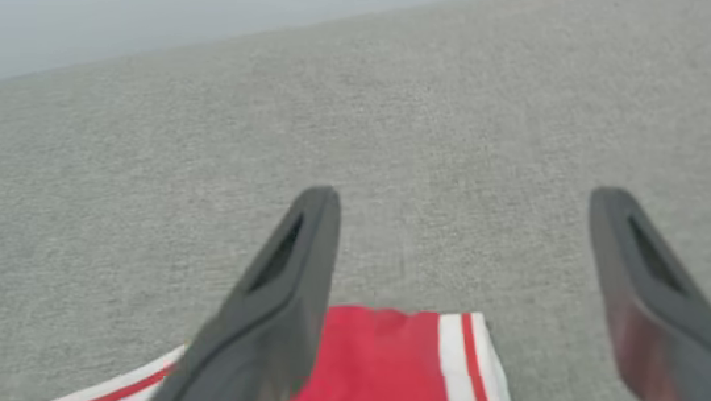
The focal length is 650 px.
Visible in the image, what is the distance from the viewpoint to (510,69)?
332mm

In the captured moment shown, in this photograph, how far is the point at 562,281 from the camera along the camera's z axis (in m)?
0.230

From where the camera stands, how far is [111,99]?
0.402 m

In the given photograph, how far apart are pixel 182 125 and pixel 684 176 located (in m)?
0.254

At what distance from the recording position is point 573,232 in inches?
9.63

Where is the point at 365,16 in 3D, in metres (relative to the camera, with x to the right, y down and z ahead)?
(0.006, -0.122, 0.426)

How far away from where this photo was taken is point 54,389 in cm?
25.0

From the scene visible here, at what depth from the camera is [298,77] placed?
0.374 metres

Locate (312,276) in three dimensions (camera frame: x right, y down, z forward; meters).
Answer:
(-0.006, 0.011, 0.094)

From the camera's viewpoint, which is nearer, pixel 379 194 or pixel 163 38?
pixel 379 194

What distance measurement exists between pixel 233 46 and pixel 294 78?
0.270ft

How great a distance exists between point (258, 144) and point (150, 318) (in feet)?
0.339

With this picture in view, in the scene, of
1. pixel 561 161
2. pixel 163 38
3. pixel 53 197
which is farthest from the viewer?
pixel 163 38

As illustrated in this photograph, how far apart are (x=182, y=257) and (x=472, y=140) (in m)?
0.135

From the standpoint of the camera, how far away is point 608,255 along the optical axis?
92mm

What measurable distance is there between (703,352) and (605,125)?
23.0 centimetres

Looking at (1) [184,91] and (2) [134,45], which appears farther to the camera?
(2) [134,45]

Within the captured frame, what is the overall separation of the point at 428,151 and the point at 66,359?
0.544 ft

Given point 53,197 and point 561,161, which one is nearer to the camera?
point 561,161

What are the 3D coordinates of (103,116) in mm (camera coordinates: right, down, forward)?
(-141, -48, 387)

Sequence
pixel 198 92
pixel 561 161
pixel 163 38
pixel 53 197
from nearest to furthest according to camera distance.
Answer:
pixel 561 161, pixel 53 197, pixel 198 92, pixel 163 38

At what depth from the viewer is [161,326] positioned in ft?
0.846

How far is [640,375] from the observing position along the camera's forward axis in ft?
0.269
